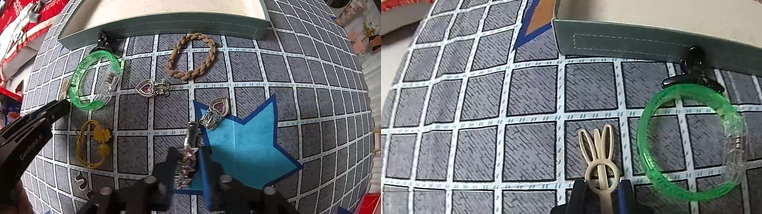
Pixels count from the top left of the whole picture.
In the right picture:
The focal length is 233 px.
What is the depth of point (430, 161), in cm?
13.4
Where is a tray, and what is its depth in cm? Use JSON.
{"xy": [676, 43], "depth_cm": 14.1}
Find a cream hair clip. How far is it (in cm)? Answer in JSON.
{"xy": [601, 167], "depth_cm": 13.5}
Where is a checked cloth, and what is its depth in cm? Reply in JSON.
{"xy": [472, 141], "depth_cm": 14.0}
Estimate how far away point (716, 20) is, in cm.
18.3
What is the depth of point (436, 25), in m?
0.178
